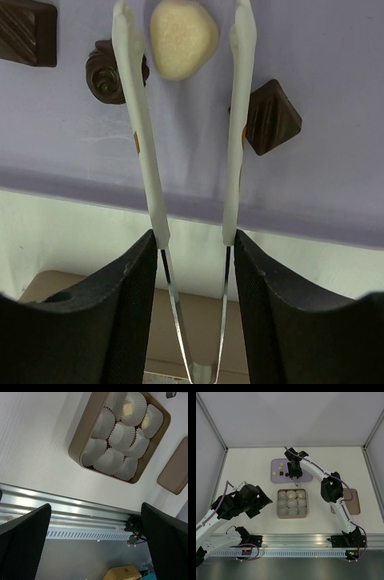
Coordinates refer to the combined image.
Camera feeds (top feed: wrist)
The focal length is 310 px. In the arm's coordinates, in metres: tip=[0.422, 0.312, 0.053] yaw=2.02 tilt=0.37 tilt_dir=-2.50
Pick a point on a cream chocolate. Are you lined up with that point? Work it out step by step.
Cream chocolate: at (183, 29)
Going straight down, the gripper lands at: (199, 197)
Error right in the picture ≈ -0.005 m
Error up in the picture ≈ 0.088 m
Picture right, in the arm's axes = (cos(yaw), sin(yaw)) = (cos(2.02), sin(2.02)) = (-0.434, 0.901)
Picture up, in the arm's axes = (-sin(yaw), cos(yaw)) = (-0.901, -0.434)
Move = error right · picture right + error up · picture up = -0.005 · (-0.434, 0.901) + 0.088 · (-0.901, -0.434) = (-0.077, -0.043) m
Goal = tip + move = (0.422, 0.312) + (-0.077, -0.043) = (0.345, 0.269) m
Length of the move = √((-0.077)² + (-0.043)²) = 0.088 m
Lined up (within 0.02 m)? 0.088 ≥ 0.02, so no
